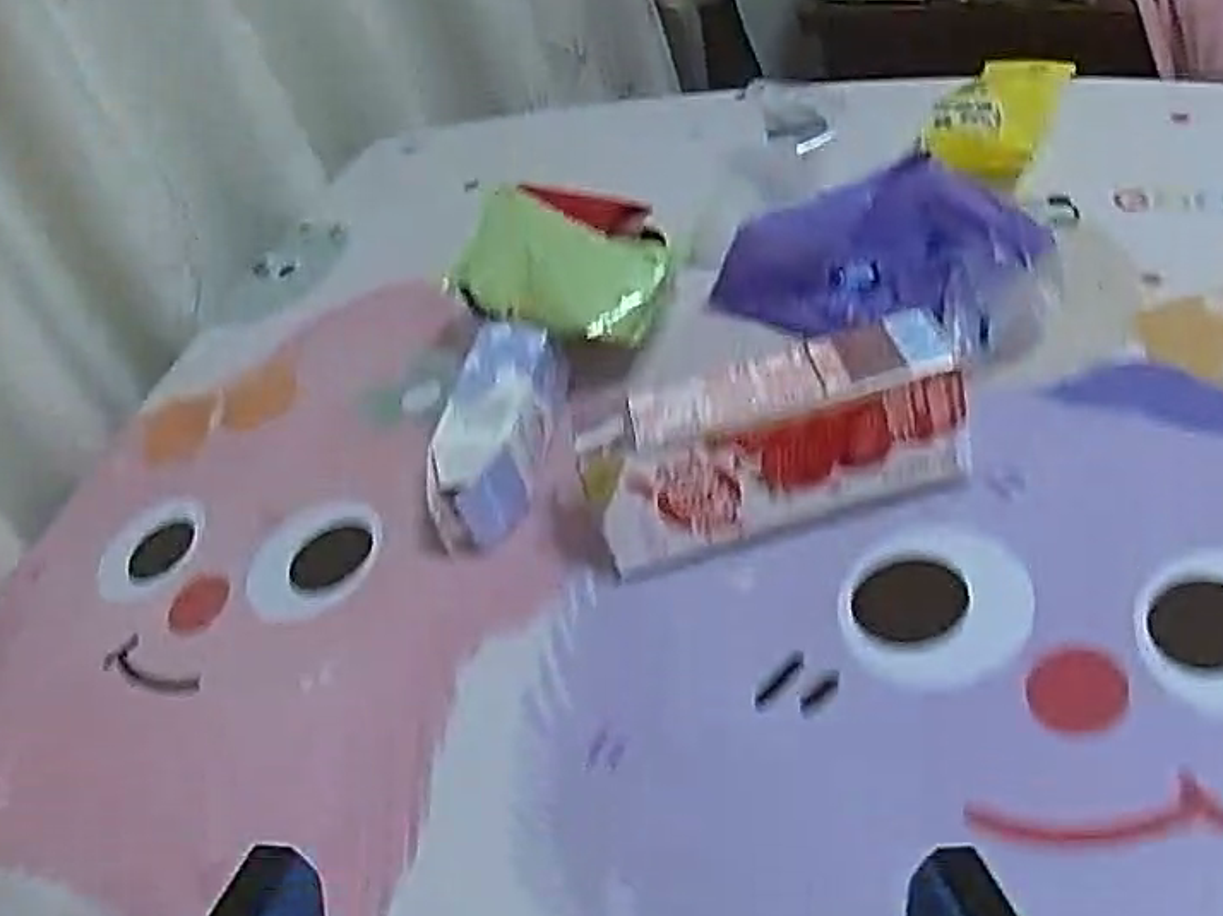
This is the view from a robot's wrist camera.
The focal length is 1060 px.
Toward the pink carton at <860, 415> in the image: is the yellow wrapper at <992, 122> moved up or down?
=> down
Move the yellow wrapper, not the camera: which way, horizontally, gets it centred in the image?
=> left
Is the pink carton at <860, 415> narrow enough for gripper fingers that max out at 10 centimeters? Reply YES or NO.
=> YES
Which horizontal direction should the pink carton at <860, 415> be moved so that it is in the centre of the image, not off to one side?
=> left
